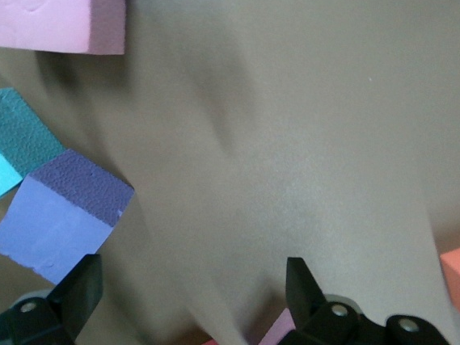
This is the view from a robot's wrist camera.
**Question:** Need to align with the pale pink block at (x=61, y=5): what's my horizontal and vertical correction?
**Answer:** Move 6.5 centimeters left and 13.7 centimeters up to align with the pale pink block at (x=61, y=5).

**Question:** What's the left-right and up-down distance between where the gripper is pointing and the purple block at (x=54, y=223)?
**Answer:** Needs 8.8 centimeters left and 1.8 centimeters up to point at the purple block at (x=54, y=223).

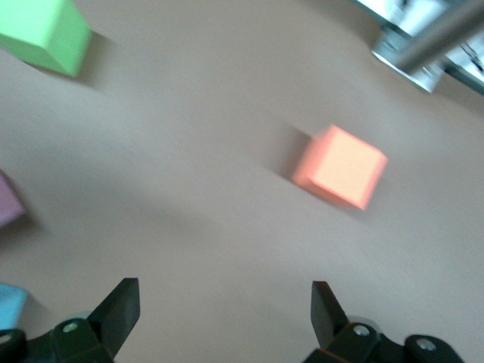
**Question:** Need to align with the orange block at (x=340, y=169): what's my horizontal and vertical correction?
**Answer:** Move 10.3 centimeters right and 6.6 centimeters up to align with the orange block at (x=340, y=169).

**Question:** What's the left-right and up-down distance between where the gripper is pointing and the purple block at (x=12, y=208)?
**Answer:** Needs 22.9 centimeters left and 2.6 centimeters up to point at the purple block at (x=12, y=208).

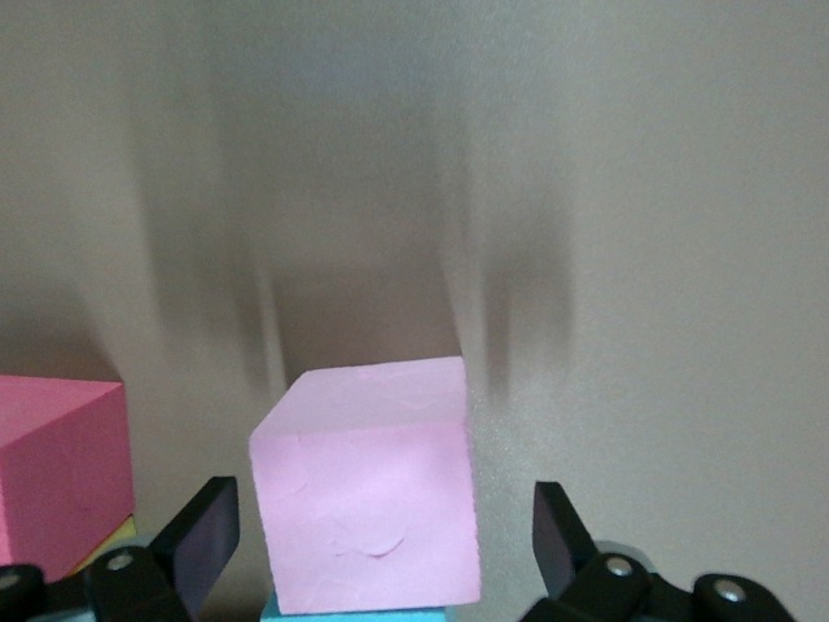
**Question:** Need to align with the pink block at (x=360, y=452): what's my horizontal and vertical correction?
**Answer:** Move 0.4 centimeters left and 3.0 centimeters up to align with the pink block at (x=360, y=452).

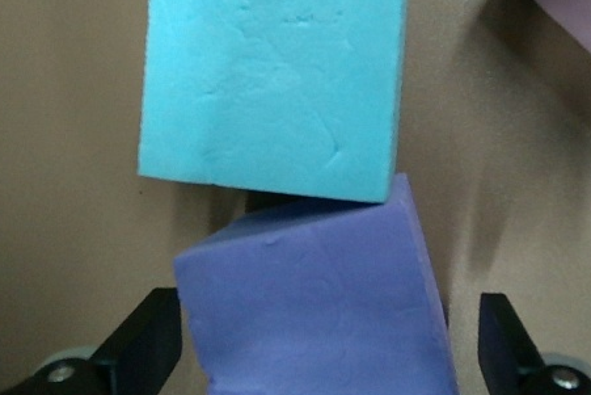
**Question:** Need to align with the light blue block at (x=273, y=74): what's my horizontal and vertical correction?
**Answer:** Move 1.1 centimeters left and 7.8 centimeters up to align with the light blue block at (x=273, y=74).

